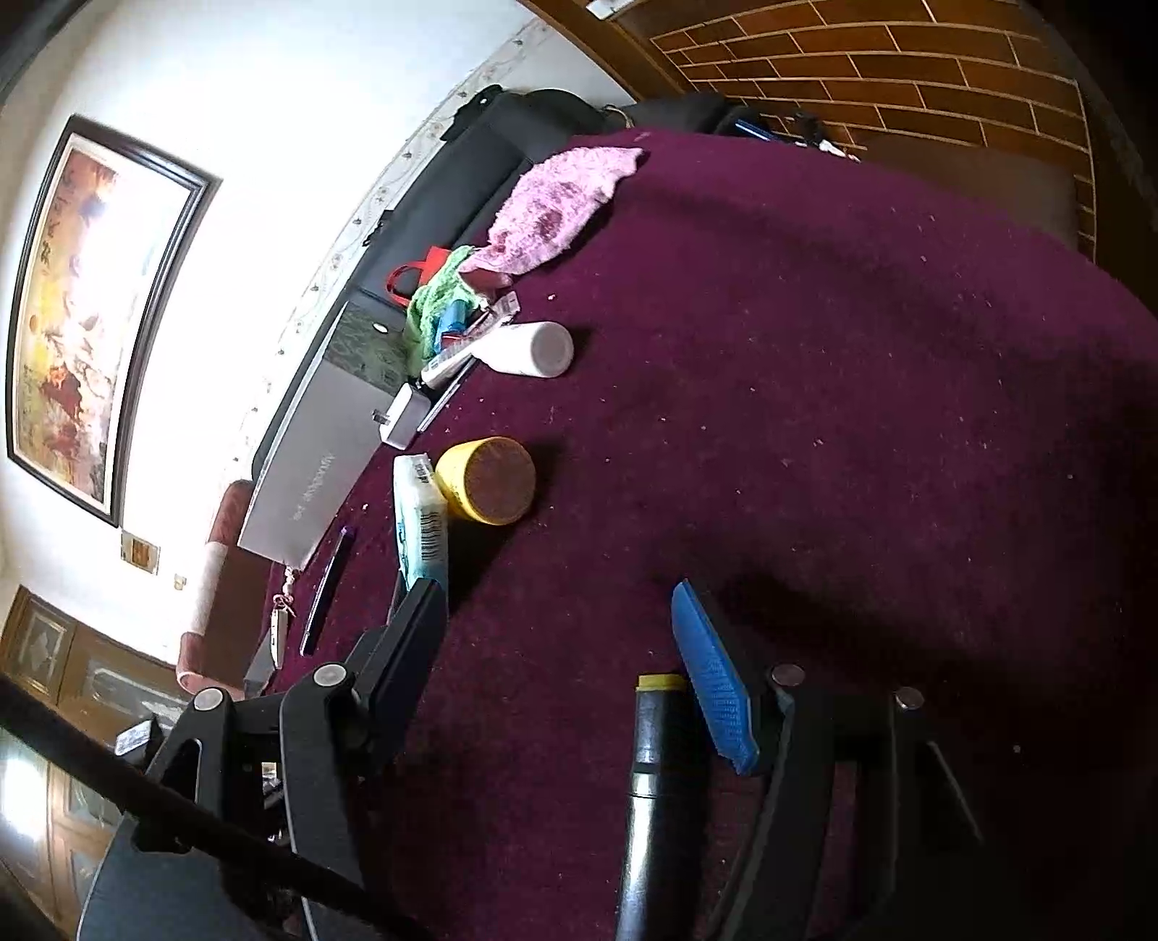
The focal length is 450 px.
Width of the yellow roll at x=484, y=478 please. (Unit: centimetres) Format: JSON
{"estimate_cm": 4.2}
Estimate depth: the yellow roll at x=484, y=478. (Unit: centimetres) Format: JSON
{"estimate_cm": 19.2}
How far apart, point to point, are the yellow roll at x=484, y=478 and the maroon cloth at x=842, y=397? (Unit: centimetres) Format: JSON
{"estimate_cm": 14.3}
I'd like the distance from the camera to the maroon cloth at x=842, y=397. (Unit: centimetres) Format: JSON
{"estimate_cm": 11.4}
